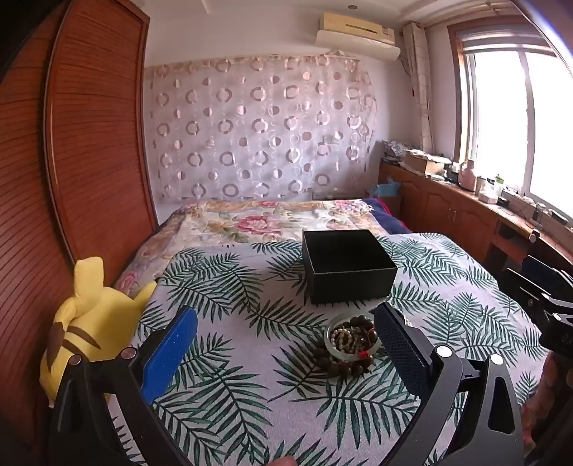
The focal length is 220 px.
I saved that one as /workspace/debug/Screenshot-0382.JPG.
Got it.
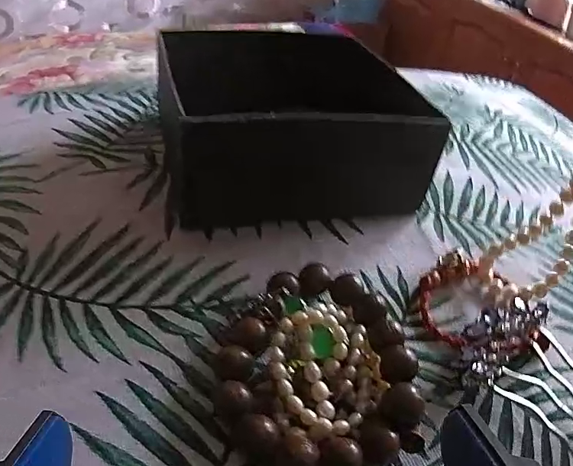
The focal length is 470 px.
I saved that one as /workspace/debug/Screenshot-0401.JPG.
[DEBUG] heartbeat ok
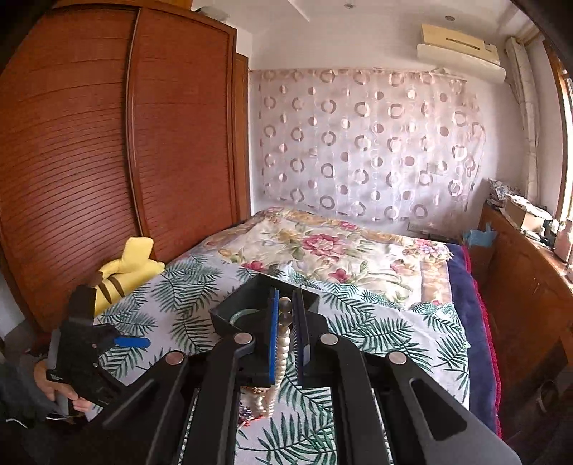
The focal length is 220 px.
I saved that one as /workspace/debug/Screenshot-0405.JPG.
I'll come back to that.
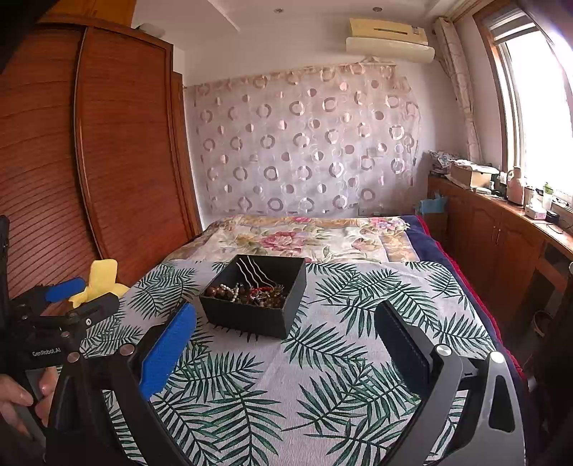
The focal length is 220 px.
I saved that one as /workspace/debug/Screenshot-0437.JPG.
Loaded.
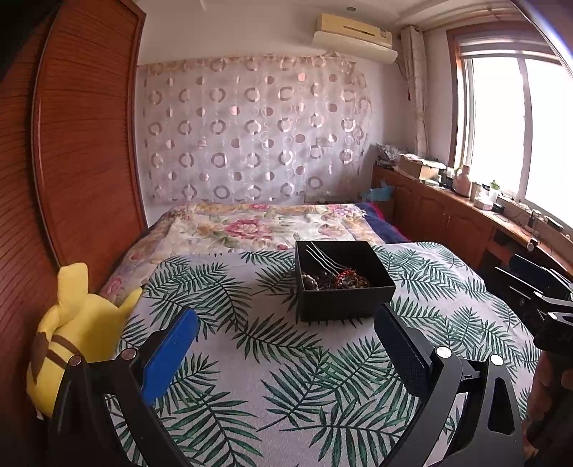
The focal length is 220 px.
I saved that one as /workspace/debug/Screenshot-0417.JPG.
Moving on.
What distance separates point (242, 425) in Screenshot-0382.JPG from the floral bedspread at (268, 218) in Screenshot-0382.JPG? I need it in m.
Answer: About 1.217 metres.
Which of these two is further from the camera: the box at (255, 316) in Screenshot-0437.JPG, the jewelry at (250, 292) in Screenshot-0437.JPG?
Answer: The jewelry lies farther out.
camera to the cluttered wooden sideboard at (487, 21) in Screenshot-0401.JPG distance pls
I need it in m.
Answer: 1.396 metres or so.
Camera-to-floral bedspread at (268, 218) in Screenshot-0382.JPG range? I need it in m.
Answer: About 1.325 metres.
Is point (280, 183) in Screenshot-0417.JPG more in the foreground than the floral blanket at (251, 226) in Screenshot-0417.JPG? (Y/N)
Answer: N.
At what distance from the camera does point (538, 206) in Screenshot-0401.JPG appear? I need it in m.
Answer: It's roughly 0.279 metres from the lens.
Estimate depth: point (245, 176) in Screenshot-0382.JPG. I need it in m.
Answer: Roughly 2.066 metres from the viewpoint.
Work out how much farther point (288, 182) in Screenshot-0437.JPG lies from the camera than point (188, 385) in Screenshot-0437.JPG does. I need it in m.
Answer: The gap is 1.909 metres.
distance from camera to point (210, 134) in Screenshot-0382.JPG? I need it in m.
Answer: It's about 1.812 metres away.
